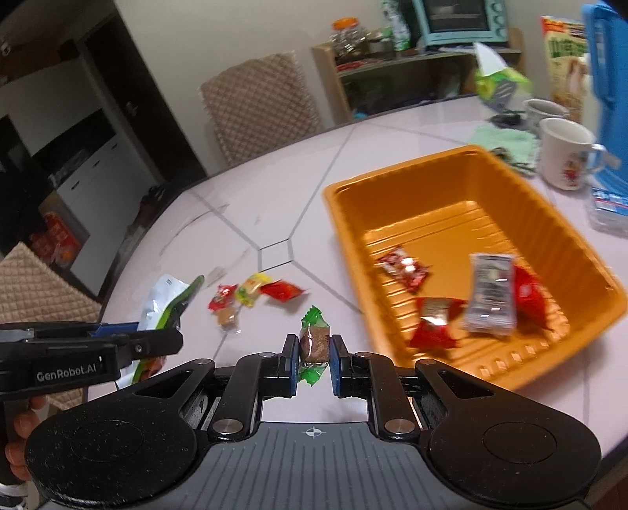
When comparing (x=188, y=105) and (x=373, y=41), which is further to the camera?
(x=188, y=105)

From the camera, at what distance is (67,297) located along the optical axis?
2.454 ft

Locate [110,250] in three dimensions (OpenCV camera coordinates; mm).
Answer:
(-1705, -178, 2036)

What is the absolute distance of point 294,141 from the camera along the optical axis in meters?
0.640

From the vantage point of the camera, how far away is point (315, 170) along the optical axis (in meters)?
0.510

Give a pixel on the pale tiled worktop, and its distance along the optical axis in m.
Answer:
(275,204), 0.475 m

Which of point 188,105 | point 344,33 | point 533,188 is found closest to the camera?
point 533,188

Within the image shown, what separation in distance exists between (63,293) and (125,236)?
1.750 metres

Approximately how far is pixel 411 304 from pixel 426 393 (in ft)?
0.677

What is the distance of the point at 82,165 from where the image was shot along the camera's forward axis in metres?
1.804

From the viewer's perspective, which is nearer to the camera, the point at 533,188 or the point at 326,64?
the point at 533,188

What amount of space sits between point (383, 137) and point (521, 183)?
344mm

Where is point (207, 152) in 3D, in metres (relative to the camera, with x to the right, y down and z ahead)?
(-0.560, -0.626, 1.391)

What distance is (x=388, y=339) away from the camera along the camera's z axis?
19.4 cm

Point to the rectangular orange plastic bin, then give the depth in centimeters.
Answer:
[463,188], 33.1 centimeters

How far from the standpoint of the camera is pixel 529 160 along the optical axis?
32.6 centimetres

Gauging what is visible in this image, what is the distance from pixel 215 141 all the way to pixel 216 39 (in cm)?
54.9

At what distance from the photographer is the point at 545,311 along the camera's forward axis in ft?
0.632

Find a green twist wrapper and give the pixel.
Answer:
(314, 341)

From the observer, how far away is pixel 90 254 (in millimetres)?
1800
